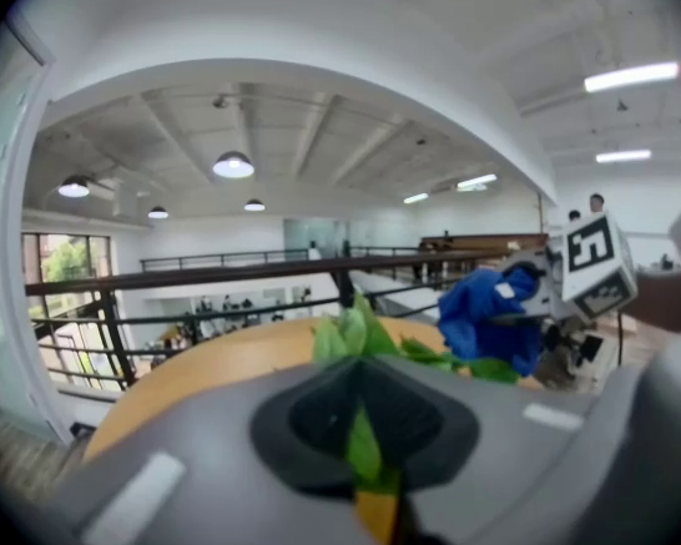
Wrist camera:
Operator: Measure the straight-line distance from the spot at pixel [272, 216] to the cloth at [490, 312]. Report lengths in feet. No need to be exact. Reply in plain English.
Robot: roughly 22 ft
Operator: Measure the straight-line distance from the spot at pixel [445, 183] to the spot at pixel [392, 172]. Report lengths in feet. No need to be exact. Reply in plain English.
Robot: roughly 6 ft
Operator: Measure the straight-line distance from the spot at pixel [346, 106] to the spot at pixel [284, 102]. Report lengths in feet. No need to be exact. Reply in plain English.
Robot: roughly 4 ft
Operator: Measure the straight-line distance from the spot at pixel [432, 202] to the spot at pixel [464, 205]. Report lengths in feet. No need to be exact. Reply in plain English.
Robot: roughly 4 ft
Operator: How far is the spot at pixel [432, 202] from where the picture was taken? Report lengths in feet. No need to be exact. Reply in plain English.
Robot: 22 ft.
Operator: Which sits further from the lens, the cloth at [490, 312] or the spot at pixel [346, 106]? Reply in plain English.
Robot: Farther: the spot at pixel [346, 106]
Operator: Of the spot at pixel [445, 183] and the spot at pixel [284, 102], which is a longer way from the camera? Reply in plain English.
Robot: The spot at pixel [445, 183], by depth.
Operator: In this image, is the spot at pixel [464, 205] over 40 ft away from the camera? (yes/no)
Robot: no
